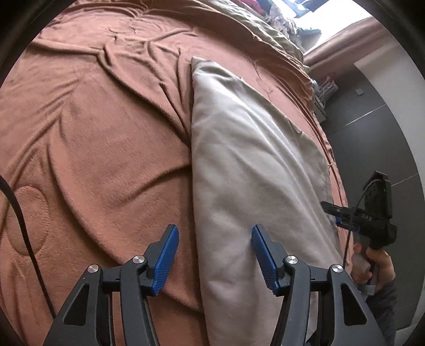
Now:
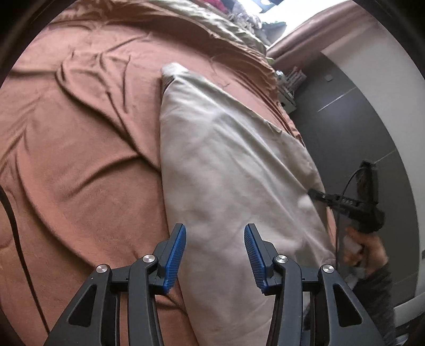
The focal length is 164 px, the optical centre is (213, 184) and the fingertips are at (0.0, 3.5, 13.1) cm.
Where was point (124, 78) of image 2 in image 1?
[178, 72]
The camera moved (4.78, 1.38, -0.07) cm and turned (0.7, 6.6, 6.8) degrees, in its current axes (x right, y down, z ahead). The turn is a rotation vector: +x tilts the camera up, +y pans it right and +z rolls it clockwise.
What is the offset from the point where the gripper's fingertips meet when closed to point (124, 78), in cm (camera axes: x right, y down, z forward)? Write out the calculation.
In image 1: (178, 72)
Lens distortion: too large to triangulate
Depth ~ 18.9 cm
Right of the camera ~ -14.0 cm
Down from the camera ~ -16.6 cm
From the fingertips = (right, down, depth) - fingertips = (-14.0, -16.6, 18.9) - (0.0, 3.5, 13.1) = (-14.0, -20.1, 5.8) cm
Is that point where the fingertips would close? no
